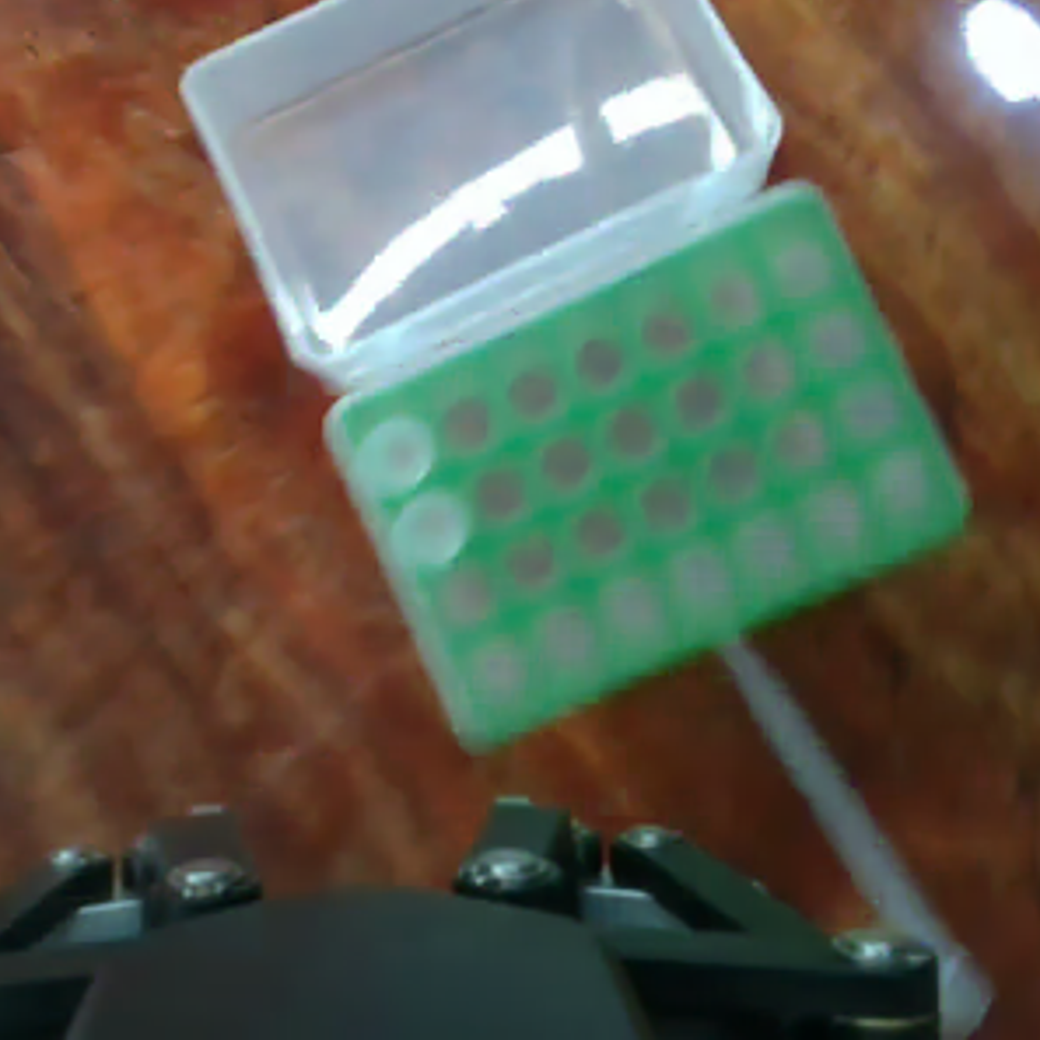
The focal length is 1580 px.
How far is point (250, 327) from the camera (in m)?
0.45
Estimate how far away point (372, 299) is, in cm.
44.0
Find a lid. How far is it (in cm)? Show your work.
Pixel: (481, 127)
Opposite edges: (244, 225), (710, 6)
Size in pixels = √((710 − 244)² + (225 − 6)²) = 515 px
Physical size ≈ 14.0 cm
Distance from the camera = focal length × physical size / size in pixels = 1580 × 14.0 / 515 = 43.0 cm
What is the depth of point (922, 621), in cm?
44.2
